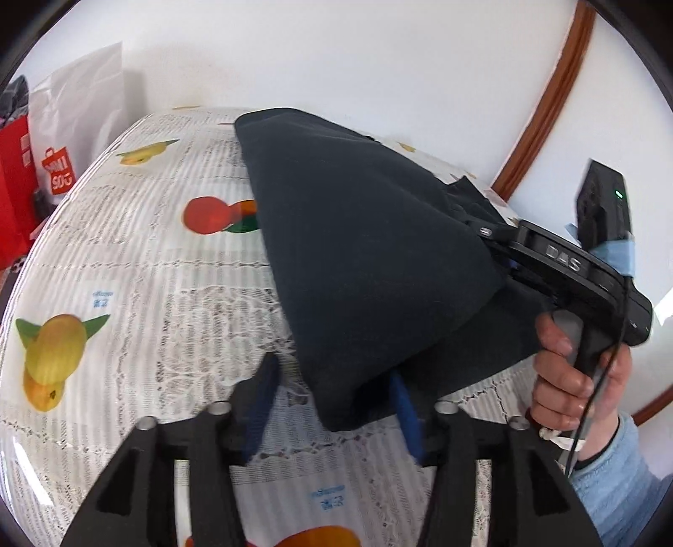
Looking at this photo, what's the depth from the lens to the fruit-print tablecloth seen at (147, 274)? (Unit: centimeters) Maybe 14.1 cm.
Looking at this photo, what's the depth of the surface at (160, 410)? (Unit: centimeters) Maybe 9.7 cm.
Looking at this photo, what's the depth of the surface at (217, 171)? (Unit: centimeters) Maybe 24.0 cm.
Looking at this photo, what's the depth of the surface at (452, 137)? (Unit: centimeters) Maybe 58.2 cm.
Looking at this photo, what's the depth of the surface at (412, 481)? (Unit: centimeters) Maybe 11.3 cm.
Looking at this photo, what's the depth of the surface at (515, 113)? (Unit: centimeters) Maybe 52.0 cm.
